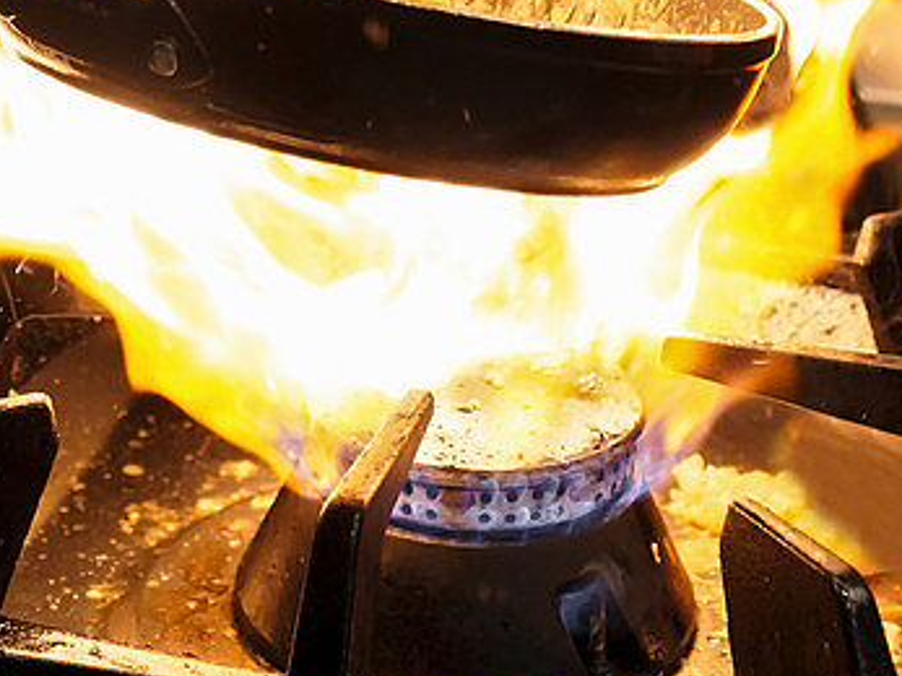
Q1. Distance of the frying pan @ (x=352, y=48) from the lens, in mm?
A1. Estimated at 1211 millimeters.

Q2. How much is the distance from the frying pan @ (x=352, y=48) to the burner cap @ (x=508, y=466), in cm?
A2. Somewhere around 13.3 centimeters.

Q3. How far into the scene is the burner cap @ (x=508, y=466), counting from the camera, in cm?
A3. It's about 119.6 centimeters away.

